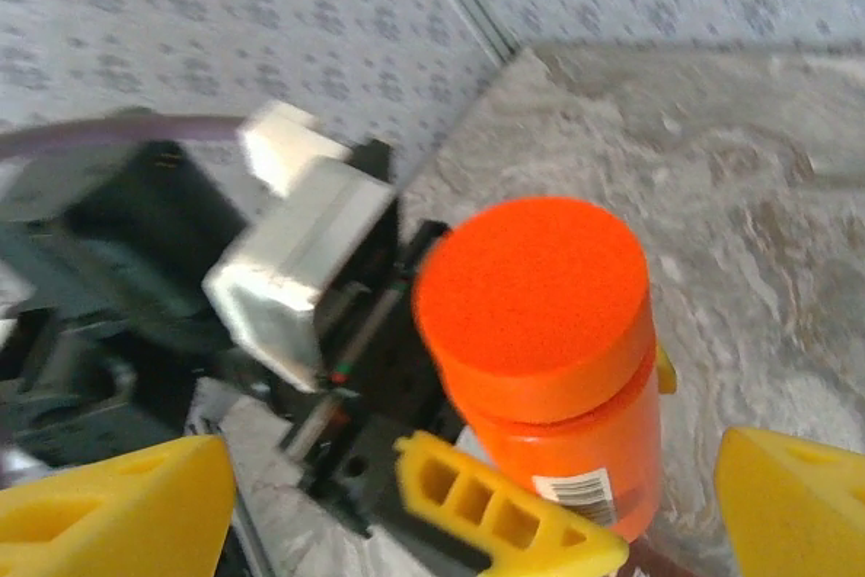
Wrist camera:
To grasp the orange cap near x=532, y=302, the jaws have to slide right.
In the gripper's forward direction, the gap from the tips to the orange cap near x=532, y=302 measures 0.03 m.
